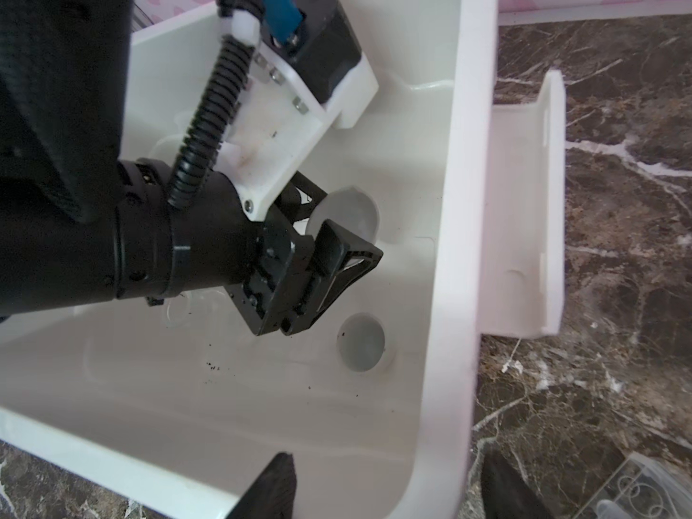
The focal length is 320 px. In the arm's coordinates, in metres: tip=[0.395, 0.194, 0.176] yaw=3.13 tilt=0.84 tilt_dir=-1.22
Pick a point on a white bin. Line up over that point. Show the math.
White bin: pixel (88, 371)
Going straight down, the gripper lands at: (462, 426)
Offset right in the picture: about -0.264 m
Offset up in the picture: about 0.038 m
Picture right, in the arm's axes = (cos(yaw), sin(yaw)) = (cos(3.13), sin(3.13)) = (-1.000, 0.012)
Picture up, in the arm's axes = (-sin(yaw), cos(yaw)) = (-0.012, -1.000)
Move = offset right * picture right + offset up * picture up = -0.264 * (-1.000, 0.012) + 0.038 * (-0.012, -1.000) = (0.264, -0.041) m
Target = tip + move = (0.395, 0.194) + (0.264, -0.041) = (0.659, 0.153) m
Length of the move = sqrt(0.264^2 + (-0.041)^2) = 0.267 m
Already lined up (within 0.02 m)? 0.267 >= 0.02, so no
